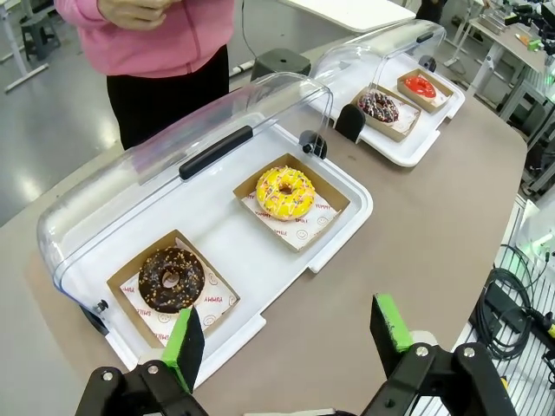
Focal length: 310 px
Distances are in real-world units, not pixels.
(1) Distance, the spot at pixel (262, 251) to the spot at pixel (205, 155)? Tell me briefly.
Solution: About 208 millimetres, straight-line.
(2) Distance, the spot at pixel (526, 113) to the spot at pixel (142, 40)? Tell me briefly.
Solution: About 2668 millimetres, straight-line.
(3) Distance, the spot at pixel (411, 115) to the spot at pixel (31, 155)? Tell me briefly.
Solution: About 2102 millimetres, straight-line.
